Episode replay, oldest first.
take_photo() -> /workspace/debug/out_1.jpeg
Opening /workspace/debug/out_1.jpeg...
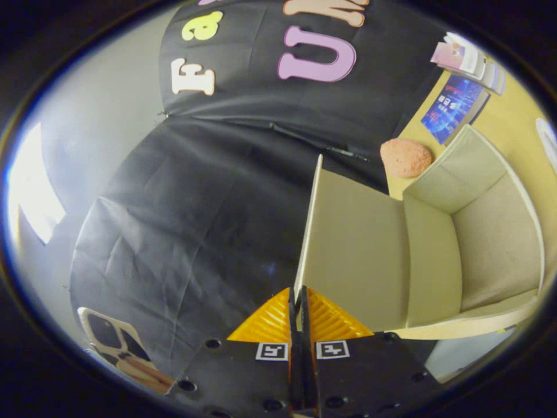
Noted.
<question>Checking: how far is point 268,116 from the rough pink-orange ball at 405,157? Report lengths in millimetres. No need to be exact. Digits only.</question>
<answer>675</answer>
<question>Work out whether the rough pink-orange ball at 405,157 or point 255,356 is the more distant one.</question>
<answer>rough pink-orange ball at 405,157</answer>
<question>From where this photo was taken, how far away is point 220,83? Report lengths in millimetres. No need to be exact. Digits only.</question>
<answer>717</answer>
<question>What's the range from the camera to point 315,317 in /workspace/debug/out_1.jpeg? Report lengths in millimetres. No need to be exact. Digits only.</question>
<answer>94</answer>
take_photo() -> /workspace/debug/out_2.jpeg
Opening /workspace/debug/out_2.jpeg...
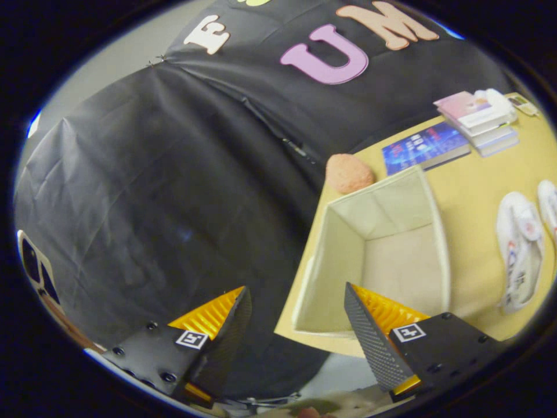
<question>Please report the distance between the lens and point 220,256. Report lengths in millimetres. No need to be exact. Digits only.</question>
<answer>604</answer>
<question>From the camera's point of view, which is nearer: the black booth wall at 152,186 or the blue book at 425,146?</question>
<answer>blue book</answer>
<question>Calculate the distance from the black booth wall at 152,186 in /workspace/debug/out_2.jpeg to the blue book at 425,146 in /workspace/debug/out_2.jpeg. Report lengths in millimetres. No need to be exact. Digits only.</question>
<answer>867</answer>
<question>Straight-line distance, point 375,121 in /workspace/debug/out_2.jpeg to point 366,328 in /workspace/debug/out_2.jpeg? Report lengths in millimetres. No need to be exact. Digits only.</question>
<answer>923</answer>
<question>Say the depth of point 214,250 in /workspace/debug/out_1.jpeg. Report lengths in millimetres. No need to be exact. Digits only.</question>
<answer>610</answer>
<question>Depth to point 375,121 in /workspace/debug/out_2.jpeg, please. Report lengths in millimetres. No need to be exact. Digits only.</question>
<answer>709</answer>
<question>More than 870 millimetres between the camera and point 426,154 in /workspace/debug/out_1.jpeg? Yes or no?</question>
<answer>no</answer>
